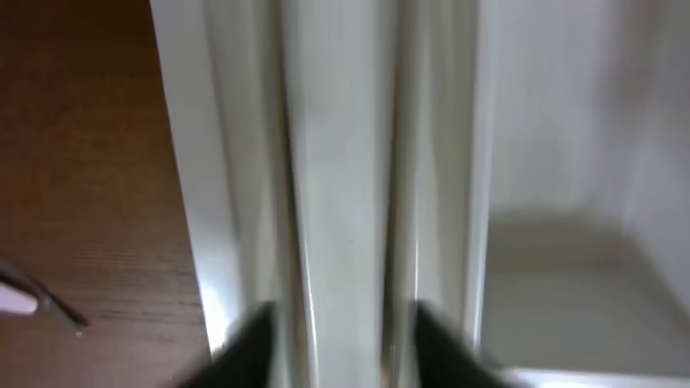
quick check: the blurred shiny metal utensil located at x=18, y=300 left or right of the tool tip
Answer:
left
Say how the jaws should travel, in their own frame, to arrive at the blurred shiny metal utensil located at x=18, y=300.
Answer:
left: 7.3 inches; down: 2.7 inches; forward: 3.2 inches
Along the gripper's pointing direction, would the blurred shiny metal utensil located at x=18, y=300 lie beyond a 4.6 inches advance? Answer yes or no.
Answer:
no
